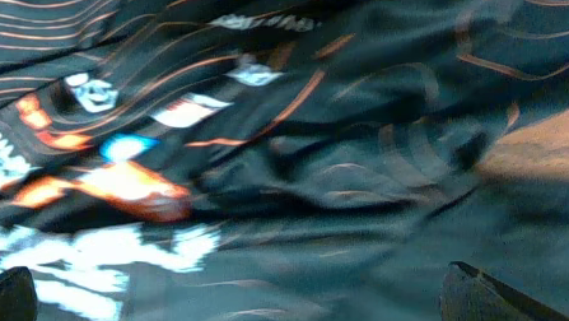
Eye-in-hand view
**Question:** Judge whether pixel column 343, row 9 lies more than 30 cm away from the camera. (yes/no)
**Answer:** no

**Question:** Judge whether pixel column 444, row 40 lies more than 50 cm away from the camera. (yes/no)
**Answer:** no

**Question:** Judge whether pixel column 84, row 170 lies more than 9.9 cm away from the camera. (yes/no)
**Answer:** yes

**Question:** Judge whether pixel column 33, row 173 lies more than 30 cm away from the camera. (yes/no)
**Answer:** no

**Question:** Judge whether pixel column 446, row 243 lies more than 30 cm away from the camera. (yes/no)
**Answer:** no

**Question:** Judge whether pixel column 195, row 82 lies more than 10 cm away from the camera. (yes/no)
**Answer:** yes

